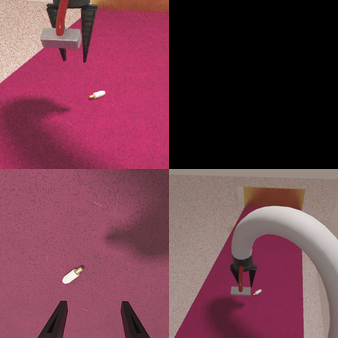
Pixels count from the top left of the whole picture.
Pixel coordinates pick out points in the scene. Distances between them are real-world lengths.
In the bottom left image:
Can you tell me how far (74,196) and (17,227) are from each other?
0.11 m

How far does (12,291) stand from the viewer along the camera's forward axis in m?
0.29

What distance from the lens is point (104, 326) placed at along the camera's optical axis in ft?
1.07

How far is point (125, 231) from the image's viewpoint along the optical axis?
20.8 centimetres

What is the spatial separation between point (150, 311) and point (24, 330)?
1.032ft

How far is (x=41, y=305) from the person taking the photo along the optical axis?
306 mm

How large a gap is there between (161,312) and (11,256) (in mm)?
332

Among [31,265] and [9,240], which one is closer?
[9,240]

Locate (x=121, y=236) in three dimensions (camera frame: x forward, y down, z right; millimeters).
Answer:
(213, -28, 61)

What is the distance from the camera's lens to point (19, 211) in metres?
0.21

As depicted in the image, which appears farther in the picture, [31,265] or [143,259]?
[31,265]

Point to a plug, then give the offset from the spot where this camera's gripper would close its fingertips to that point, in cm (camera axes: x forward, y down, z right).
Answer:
[72, 275], offset (13.8, -0.2, -2.9)

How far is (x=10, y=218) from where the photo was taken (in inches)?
8.51

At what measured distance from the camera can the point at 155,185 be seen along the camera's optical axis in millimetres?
174

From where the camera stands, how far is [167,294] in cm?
26.4

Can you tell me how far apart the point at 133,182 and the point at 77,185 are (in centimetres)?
7.6

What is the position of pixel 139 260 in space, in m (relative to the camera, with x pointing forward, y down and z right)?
(0.231, 0.012, 0.098)
